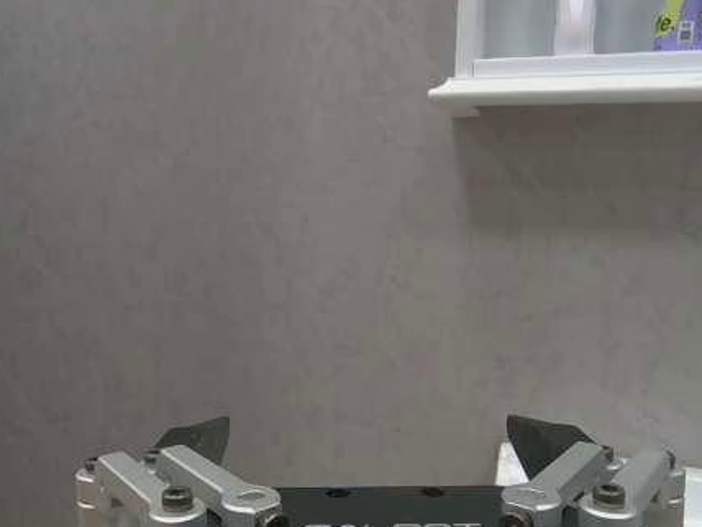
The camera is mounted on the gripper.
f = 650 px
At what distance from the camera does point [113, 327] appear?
From the lens, point [113, 327] is about 0.900 m away.
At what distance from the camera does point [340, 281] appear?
From the lens, point [340, 281] is about 0.786 m away.
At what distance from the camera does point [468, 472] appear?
From the lens, point [468, 472] is about 0.758 m away.
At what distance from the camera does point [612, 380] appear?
From the lens, point [612, 380] is about 0.696 m away.
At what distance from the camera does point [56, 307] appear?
From the lens, point [56, 307] is about 0.929 m away.
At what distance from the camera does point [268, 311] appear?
From the lens, point [268, 311] is about 0.821 m away.
